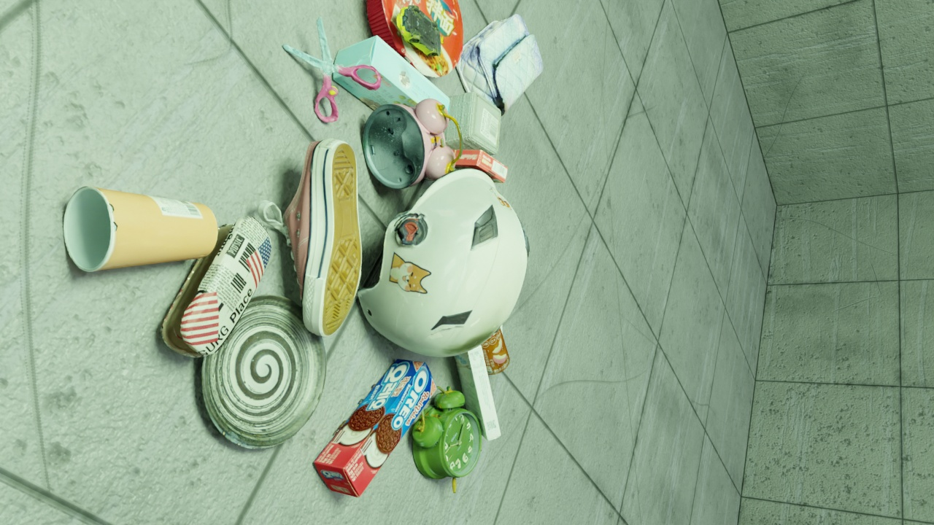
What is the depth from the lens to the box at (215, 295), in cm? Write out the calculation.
Edges: (259, 221), (180, 353)
True size across the line of sight ~ 16.5 cm
Apparent size = sqrt((259 - 180)**2 + (353 - 221)**2) = 154 px
Focal length ~ 670 px
Depth = focal length * true size / apparent size = 670 * 16.5 / 154 = 71.8 cm
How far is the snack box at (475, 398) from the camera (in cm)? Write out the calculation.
Edges: (468, 351), (489, 440)
True size across the line of sight ~ 14.9 cm
Apparent size = sqrt((489 - 468)**2 + (440 - 351)**2) = 91 px
Depth = focal length * true size / apparent size = 670 * 14.9 / 91 = 109.7 cm
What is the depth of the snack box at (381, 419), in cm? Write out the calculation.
Edges: (425, 362), (330, 490)
True size across the line of sight ~ 21.8 cm
Apparent size = sqrt((425 - 330)**2 + (490 - 362)**2) = 159 px
Depth = focal length * true size / apparent size = 670 * 21.8 / 159 = 91.9 cm
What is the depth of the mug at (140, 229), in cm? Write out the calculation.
Edges: (63, 220), (216, 243)
True size across the line of sight ~ 15.2 cm
Apparent size = sqrt((216 - 63)**2 + (243 - 220)**2) = 155 px
Depth = focal length * true size / apparent size = 670 * 15.2 / 155 = 65.7 cm
